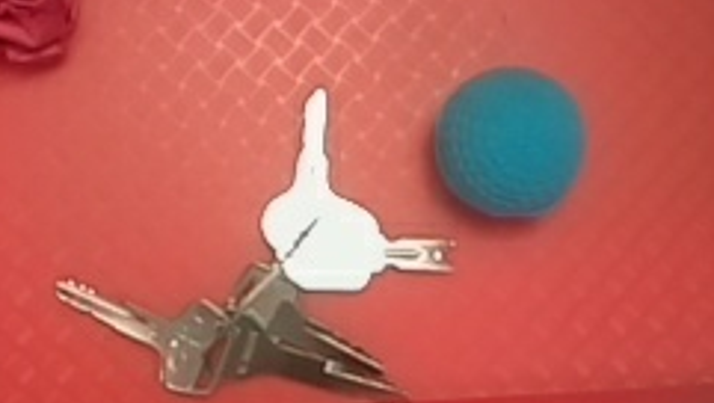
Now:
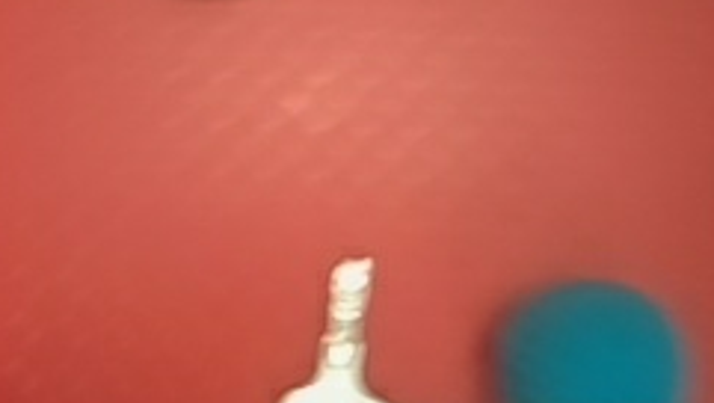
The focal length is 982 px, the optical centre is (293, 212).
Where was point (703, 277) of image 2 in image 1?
[601, 79]
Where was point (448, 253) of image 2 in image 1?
[392, 77]
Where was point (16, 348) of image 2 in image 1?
[43, 185]
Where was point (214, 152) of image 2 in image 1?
[194, 12]
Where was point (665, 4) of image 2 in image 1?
out of view
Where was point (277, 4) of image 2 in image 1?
out of view
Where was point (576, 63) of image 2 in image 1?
out of view
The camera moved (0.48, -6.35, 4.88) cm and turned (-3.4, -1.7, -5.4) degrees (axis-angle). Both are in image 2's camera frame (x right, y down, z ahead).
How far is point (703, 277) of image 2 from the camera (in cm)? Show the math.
In image 1: (601, 79)
Lens distortion: small
With the camera's turn undone = (601, 79) rotated by (3.4, 1.7, 5.4) degrees = (650, 49)
Disparity in y = 49 - 277 = -228 px
Pixels from centre = 49 - 212 = -163 px
Depth = (focal length · move down - pixels from centre · move ahead) / disparity = (982 · (-6.35) - (-163) · 4.88) / (-228) = (-6235.7 - (-795.44)) / (-228) = -5440.26 / (-228) = 23.9 cm
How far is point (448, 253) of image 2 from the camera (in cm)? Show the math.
In image 1: (392, 77)
Lens distortion: small
With the camera's turn undone = (392, 77) rotated by (3.4, 1.7, 5.4) degrees = (438, 28)
Disparity in y = 28 - 253 = -225 px
Pixels from centre = 28 - 212 = -184 px
Depth = (focal length · move down - pixels from centre · move ahead) / disparity = (982 · (-6.35) - (-184) · 4.88) / (-225) = (-6235.7 - (-897.92)) / (-225) = -5337.78 / (-225) = 23.7 cm
